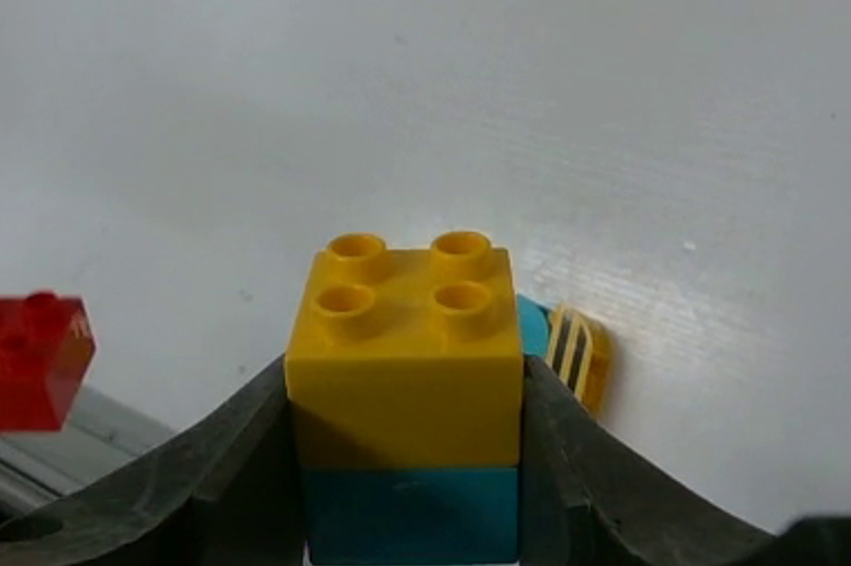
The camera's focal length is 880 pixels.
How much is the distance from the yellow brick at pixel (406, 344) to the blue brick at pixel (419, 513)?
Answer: About 0.027 m
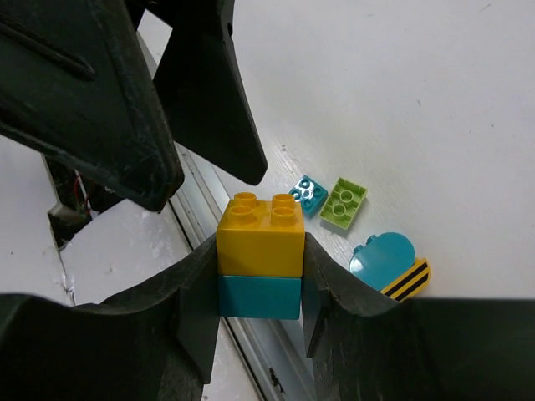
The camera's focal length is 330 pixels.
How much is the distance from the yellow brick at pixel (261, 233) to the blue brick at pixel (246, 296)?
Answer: About 0.027 m
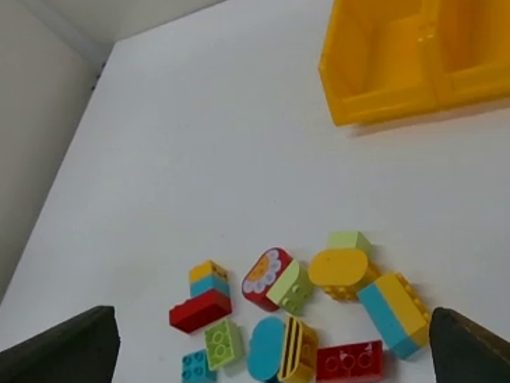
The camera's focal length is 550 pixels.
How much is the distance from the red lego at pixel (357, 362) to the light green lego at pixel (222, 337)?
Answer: About 0.156 m
